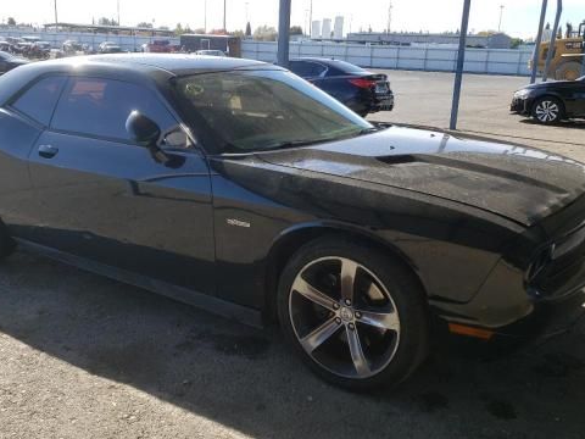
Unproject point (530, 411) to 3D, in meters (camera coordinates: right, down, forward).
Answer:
(1.08, 0.87, 2.80)

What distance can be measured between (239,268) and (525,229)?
1.37 meters

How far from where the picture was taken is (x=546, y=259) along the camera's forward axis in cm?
260

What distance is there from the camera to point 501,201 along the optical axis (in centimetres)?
264

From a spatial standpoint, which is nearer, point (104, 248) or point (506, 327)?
point (506, 327)

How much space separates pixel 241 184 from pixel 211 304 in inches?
27.4

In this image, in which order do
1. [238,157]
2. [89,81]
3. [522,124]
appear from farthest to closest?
[522,124]
[89,81]
[238,157]

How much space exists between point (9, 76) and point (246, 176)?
2398 mm

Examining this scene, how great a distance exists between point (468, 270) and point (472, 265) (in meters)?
0.03

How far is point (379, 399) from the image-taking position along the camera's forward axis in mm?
2854

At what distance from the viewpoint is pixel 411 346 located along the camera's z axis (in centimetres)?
265

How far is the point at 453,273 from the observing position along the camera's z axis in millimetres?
2492

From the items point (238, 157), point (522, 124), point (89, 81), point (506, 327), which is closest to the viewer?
point (506, 327)

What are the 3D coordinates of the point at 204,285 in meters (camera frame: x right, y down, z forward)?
(-0.47, 0.36, 3.25)

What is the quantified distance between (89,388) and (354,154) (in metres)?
1.79

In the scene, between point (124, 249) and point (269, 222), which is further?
point (124, 249)

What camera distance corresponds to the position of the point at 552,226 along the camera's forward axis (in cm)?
260

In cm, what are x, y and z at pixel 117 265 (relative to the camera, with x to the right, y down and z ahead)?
(-104, 27, 361)

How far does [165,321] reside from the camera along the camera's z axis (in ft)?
11.9

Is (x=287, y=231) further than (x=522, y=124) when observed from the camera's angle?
No

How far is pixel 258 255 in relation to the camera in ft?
9.86

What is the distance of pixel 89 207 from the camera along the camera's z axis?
11.8ft

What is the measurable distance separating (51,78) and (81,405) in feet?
7.37
